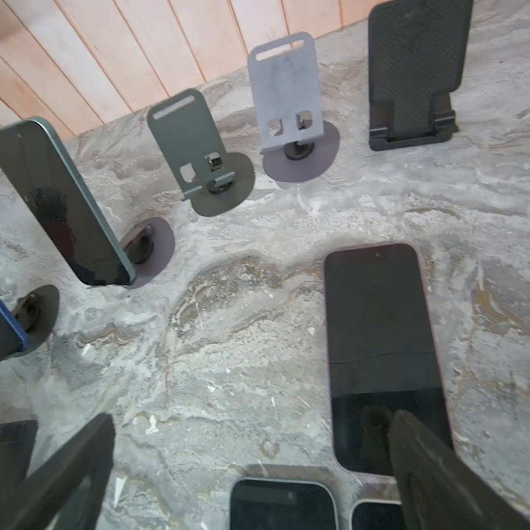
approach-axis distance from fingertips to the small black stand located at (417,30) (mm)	213
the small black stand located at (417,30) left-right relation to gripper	right
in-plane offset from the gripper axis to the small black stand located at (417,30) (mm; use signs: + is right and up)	[122, 134]
